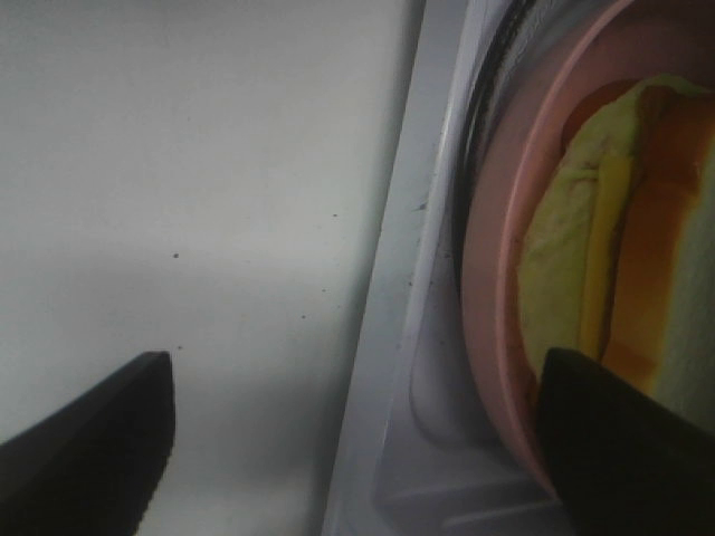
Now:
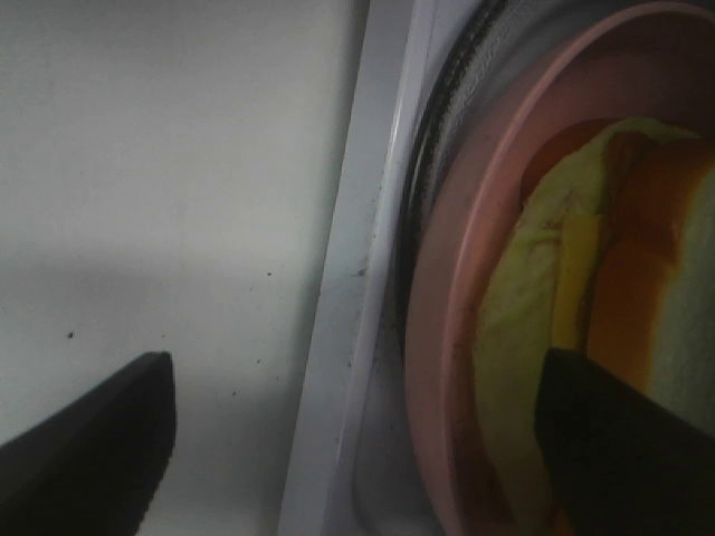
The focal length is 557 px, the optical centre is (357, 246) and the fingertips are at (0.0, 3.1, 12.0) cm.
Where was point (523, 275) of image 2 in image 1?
[563, 208]
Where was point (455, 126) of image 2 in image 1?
[507, 81]
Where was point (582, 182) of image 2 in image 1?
[617, 129]
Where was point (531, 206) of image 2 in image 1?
[572, 148]
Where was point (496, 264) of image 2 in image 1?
[540, 200]
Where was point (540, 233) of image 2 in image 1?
[579, 173]
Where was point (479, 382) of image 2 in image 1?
[523, 299]
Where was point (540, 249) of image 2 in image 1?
[579, 186]
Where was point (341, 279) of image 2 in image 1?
[401, 217]
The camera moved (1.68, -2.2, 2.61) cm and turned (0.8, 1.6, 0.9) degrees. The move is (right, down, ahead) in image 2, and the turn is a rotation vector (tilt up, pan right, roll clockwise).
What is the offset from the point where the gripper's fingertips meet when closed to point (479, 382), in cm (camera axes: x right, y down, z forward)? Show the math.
Same point in image 1: (523, 299)
Lens distortion: small
Without the rotation = (523, 299) rotated by (-0.8, -1.6, -0.9) degrees = (507, 304)
Shift in y = 304 − 382 = -78 px
Pixels from centre = 304 − 246 = 58 px
Depth = (focal length × move down − pixels from centre × move ahead) / shift = (557 × (-2.2) − 58 × 2.61) / (-78) = (-1225.4 − 151.38) / (-78) = -1376.78 / (-78) = 17.7 cm
Right of the camera = (x − centre x) × depth / focal length = (479 − 357) × 17.7 / 557 = 3.9 cm
Down from the camera = (y − centre y) × depth / focal length = (382 − 246) × 17.7 / 557 = 4.3 cm
From the fingertips = (right, down, depth) − fingertips = (3.9, 4.3, 17.7) − (0.0, 3.1, 12.0) = (3.9, 1.2, 5.7) cm
Between the fingers? no
